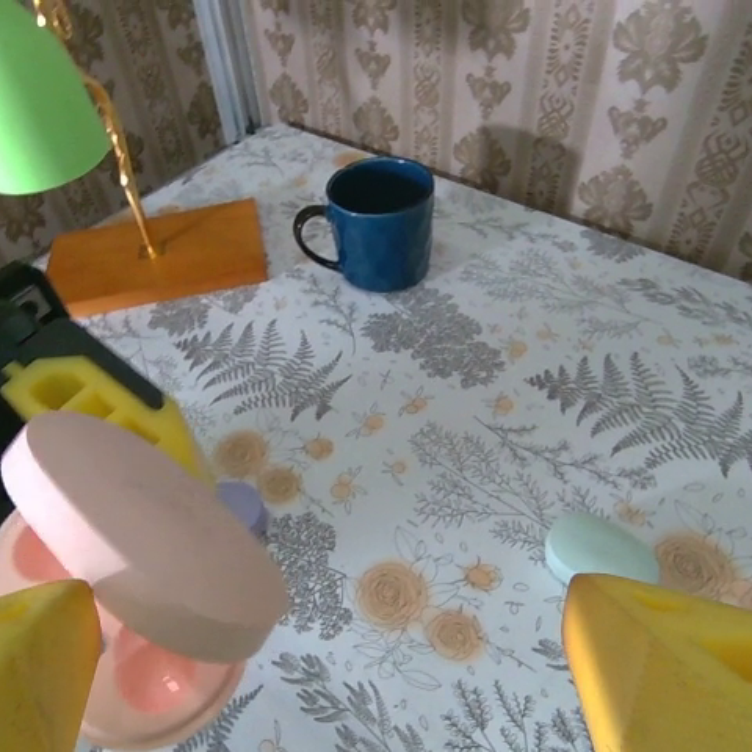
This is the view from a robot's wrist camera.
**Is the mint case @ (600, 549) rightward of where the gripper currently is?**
Yes.

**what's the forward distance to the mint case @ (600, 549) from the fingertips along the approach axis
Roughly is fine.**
19 cm.

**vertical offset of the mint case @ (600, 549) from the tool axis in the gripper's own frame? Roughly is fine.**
Down 16 cm.

